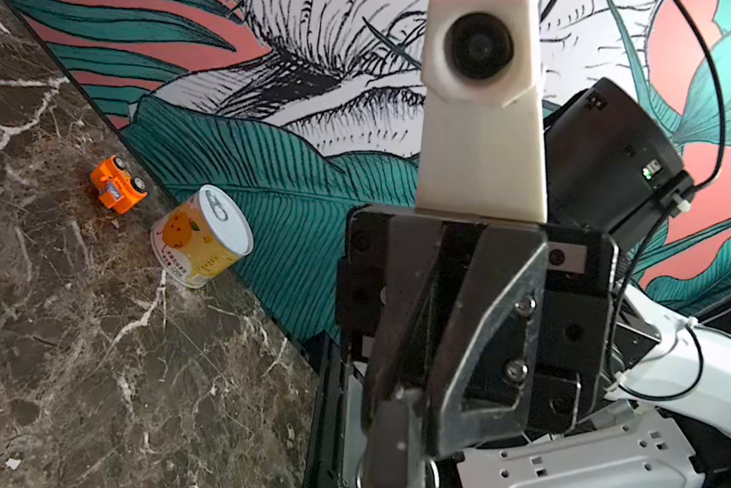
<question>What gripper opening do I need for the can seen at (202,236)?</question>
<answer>~8.9 cm</answer>
